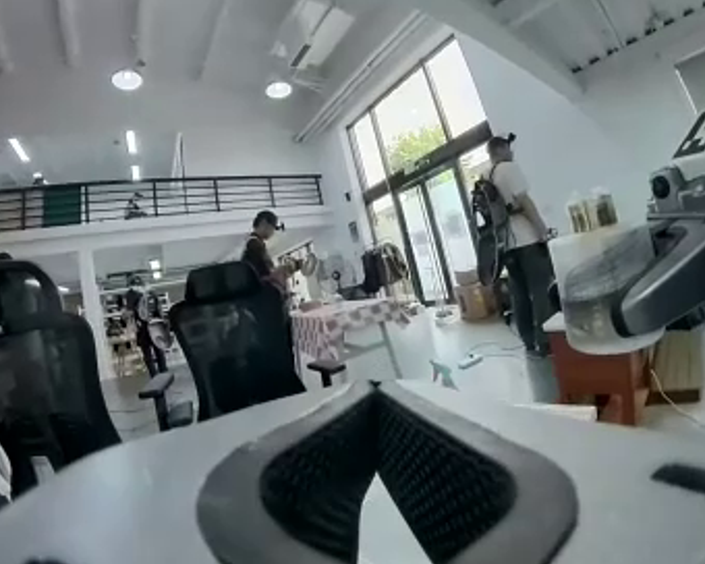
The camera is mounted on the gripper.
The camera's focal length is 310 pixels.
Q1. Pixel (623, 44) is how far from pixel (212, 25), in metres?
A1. 6.691 metres

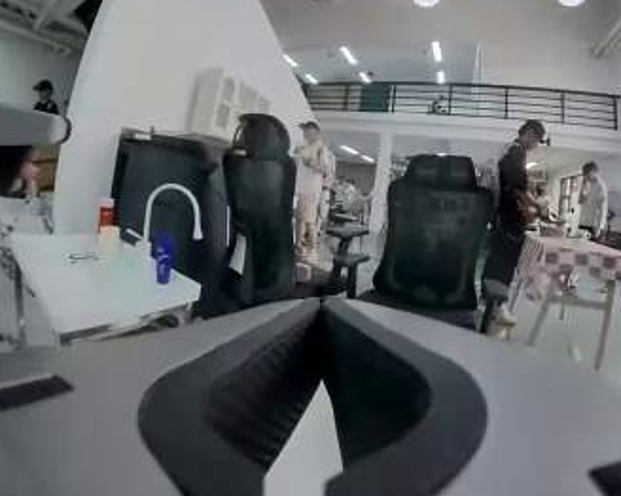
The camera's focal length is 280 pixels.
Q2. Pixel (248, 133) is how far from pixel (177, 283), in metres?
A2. 0.637 metres

